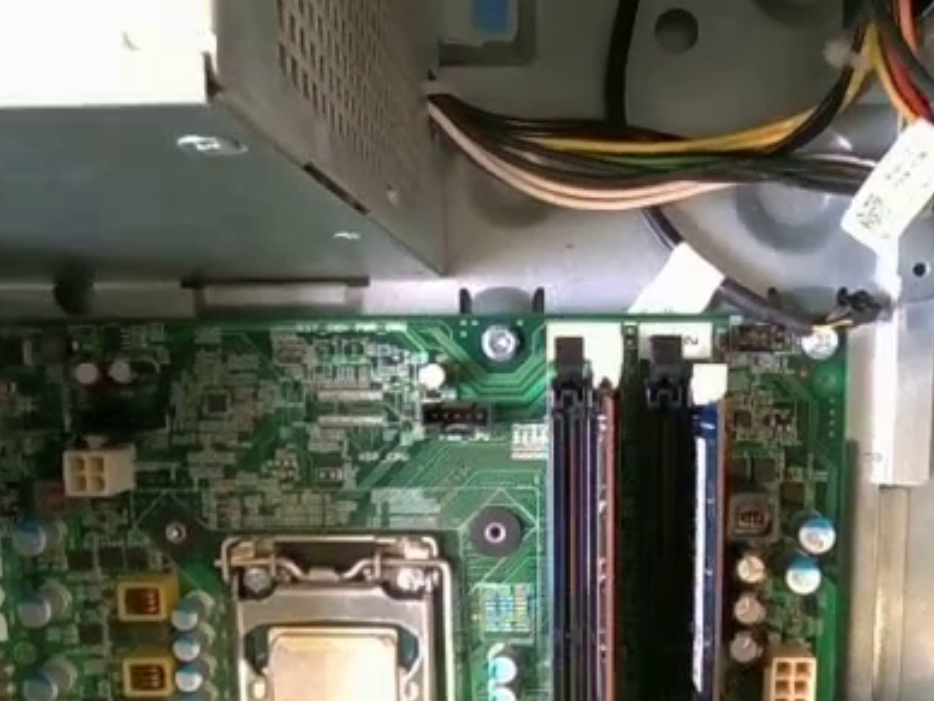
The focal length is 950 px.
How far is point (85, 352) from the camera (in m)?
0.217
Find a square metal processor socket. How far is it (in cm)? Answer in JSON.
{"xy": [333, 697], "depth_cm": 22.2}
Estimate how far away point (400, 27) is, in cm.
16.2
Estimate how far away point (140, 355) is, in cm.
21.7
